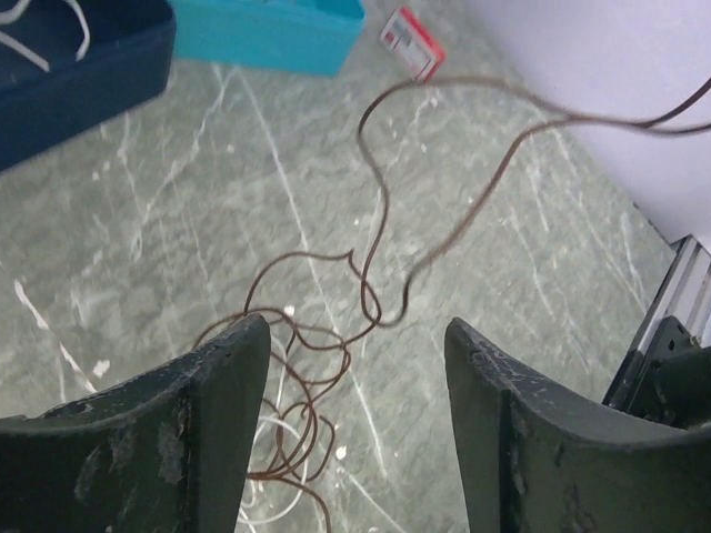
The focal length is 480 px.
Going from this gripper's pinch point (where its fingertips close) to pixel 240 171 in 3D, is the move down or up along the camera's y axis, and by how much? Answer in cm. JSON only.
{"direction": "up", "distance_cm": 8.7}

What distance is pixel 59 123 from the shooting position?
286 millimetres

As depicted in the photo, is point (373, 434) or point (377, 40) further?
point (377, 40)

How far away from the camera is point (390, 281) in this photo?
0.366 meters

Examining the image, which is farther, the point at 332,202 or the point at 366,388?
the point at 332,202

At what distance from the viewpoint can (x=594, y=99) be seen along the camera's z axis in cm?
63.1

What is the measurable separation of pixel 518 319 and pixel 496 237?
0.083 metres

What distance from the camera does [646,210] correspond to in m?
0.654

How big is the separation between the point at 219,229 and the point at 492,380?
10.35 inches

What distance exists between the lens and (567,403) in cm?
8.0

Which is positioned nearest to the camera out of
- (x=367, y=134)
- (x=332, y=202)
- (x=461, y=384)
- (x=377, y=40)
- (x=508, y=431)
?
(x=508, y=431)

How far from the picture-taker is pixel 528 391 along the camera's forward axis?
86 mm

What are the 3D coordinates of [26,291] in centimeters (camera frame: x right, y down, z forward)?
(-17.2, 1.3, 25.6)

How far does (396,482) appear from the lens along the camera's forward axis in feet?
0.969

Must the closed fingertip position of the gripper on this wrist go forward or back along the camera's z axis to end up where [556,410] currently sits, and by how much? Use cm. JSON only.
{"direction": "back", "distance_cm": 7.3}

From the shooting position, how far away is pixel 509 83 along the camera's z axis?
0.594 meters

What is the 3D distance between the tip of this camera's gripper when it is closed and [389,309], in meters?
0.206

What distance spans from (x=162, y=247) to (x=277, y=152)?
4.79 inches

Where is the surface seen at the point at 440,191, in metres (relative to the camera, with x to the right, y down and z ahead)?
(0.079, -0.069, 0.439)

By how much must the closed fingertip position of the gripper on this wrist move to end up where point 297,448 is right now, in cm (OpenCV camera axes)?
(-3.4, 8.7, 13.0)

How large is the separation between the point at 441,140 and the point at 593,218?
21.0 cm

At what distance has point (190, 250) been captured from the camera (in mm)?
307

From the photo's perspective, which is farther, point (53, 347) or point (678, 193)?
point (678, 193)

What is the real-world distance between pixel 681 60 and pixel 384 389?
542 mm

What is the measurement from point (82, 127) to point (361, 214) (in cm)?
19.8

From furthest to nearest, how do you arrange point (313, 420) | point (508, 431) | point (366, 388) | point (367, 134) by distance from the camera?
point (367, 134)
point (366, 388)
point (313, 420)
point (508, 431)

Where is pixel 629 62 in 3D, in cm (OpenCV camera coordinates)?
(34.5, -25.6, 58.5)
